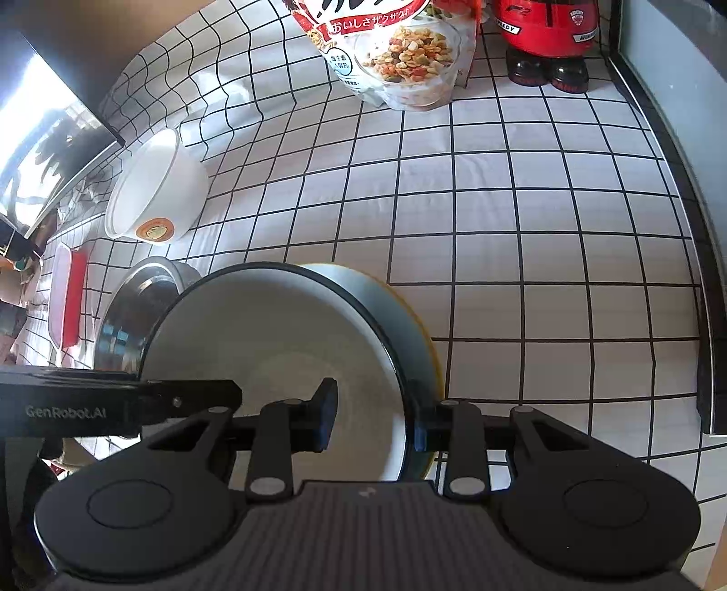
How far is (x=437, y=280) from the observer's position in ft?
0.77

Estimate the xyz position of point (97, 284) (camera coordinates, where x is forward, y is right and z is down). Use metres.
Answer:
(0.390, -0.401, -0.034)

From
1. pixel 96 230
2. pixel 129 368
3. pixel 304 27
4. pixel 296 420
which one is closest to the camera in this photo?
pixel 296 420

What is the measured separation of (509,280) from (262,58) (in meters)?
0.39

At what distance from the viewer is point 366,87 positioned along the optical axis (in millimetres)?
286

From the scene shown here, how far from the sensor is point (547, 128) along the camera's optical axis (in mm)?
240

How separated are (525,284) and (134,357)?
378 mm

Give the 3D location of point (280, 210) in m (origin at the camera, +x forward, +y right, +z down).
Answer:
(0.313, -0.083, -0.093)

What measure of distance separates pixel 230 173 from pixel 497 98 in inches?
12.31

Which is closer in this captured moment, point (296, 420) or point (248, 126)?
point (296, 420)

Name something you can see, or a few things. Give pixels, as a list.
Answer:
- plate (429, 336)
- red-rimmed container (68, 300)

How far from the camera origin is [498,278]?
22.0 centimetres

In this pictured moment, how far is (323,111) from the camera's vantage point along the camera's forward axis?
34.6 cm

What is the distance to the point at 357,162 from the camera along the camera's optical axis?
0.979 ft

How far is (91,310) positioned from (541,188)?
584 millimetres

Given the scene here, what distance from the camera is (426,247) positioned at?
24.7cm

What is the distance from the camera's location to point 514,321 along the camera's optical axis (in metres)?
0.21

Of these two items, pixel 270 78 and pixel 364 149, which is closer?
pixel 364 149
